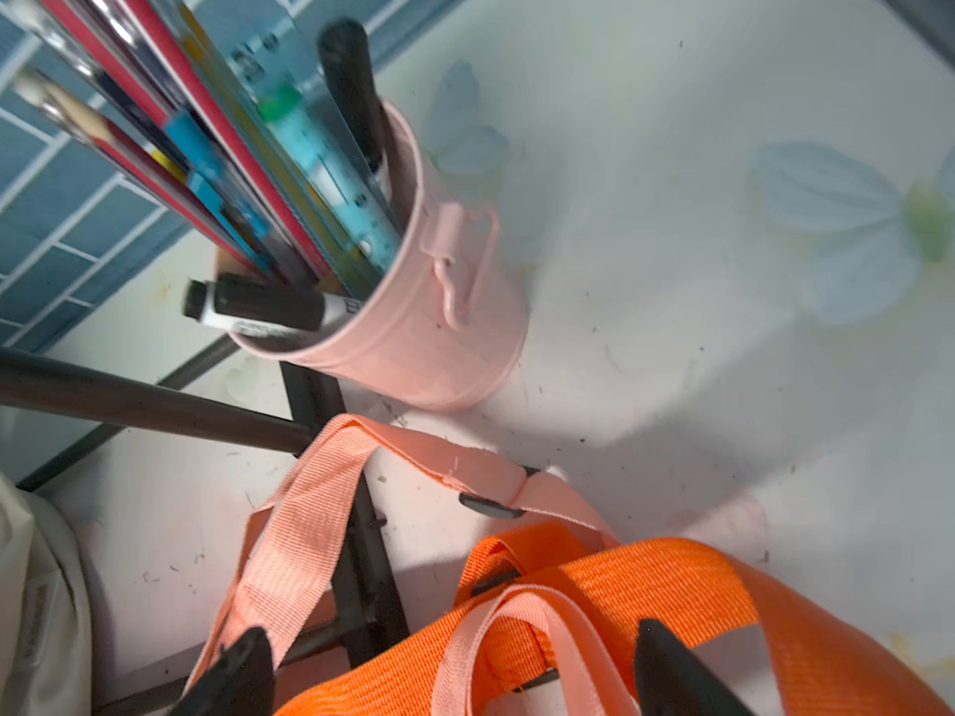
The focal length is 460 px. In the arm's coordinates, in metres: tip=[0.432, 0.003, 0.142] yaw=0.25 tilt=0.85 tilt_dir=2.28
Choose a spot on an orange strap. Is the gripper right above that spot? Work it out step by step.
Orange strap: pixel (596, 580)
Where the gripper would land: (550, 589)
Error right in the picture ≈ 0.016 m
Error up in the picture ≈ 0.004 m
Picture right, in the arm's axes = (cos(yaw), sin(yaw)) = (cos(0.25), sin(0.25)) = (0.969, 0.247)
Picture up, in the arm's axes = (-sin(yaw), cos(yaw)) = (-0.247, 0.969)
Move = error right * picture right + error up * picture up = 0.016 * (0.969, 0.247) + 0.004 * (-0.247, 0.969) = (0.015, 0.008) m
New position = tip + move = (0.432, 0.003) + (0.015, 0.008) = (0.447, 0.011) m
Length of the move = sqrt(0.015^2 + 0.008^2) = 0.017 m
Lined up (within 0.02 m)? 0.017 < 0.02, so yes
